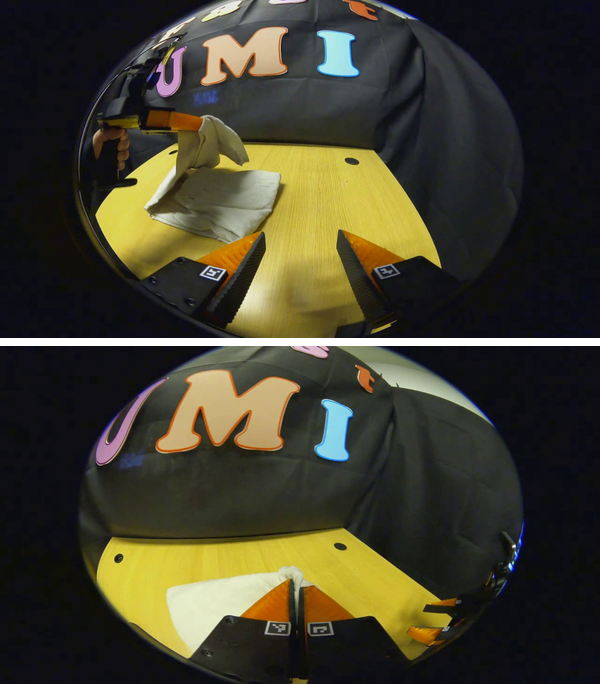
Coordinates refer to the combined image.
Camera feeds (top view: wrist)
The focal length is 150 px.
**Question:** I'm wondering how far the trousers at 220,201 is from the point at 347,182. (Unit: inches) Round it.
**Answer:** About 14 in.

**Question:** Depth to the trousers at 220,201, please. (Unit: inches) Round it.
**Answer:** About 11 in.

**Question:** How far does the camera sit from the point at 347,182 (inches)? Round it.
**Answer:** About 17 in.

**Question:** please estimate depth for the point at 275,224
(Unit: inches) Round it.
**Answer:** About 11 in.

